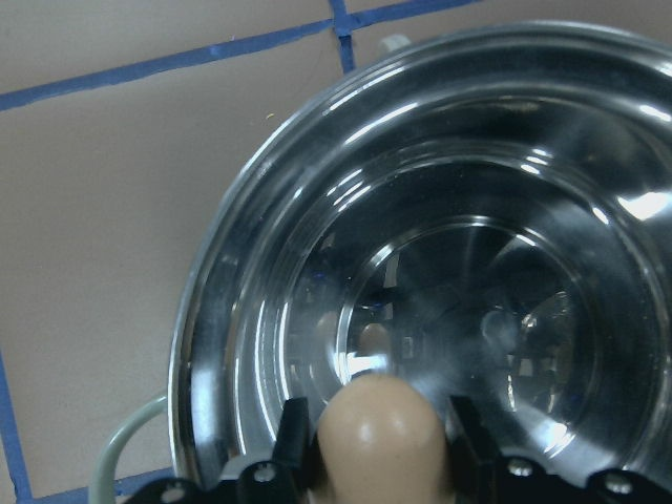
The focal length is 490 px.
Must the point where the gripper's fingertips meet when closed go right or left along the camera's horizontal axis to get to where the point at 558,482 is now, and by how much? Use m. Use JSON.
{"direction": "right", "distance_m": 0.036}

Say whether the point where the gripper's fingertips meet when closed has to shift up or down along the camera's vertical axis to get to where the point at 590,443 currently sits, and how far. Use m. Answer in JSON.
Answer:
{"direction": "down", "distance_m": 0.035}

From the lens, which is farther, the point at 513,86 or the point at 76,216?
the point at 76,216

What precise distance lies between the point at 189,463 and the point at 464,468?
3.33 inches

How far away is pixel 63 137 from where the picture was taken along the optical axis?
28.8 cm

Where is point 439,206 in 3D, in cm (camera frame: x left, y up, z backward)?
(-4.9, 2.2, -24.3)

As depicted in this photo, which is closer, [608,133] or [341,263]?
[608,133]

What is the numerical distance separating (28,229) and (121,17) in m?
0.14

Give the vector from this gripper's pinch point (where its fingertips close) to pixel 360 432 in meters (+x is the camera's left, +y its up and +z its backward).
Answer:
(0.006, 0.009, 0.029)

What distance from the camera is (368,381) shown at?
14.5cm

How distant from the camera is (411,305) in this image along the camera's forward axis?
253mm

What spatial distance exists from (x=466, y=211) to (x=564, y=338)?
82 mm

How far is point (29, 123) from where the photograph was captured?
0.29m

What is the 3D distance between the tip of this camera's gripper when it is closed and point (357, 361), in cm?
8.6

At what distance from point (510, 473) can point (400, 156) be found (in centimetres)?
14.0

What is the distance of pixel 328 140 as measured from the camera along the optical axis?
0.17 meters

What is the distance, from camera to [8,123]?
288mm

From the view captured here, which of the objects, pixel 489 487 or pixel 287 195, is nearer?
pixel 489 487

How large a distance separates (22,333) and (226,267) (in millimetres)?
195

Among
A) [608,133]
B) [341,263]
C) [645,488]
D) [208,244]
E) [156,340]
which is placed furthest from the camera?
[156,340]

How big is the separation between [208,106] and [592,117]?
0.679 feet

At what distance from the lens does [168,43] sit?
0.29 meters

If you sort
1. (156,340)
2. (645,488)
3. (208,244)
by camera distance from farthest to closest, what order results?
1. (156,340)
2. (208,244)
3. (645,488)

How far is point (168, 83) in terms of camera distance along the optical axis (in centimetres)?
29.0

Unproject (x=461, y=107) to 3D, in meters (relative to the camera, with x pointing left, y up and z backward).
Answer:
(-0.046, 0.054, -0.184)

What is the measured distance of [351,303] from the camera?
0.813 ft

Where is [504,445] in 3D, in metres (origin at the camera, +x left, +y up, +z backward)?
(-0.084, -0.100, -0.250)
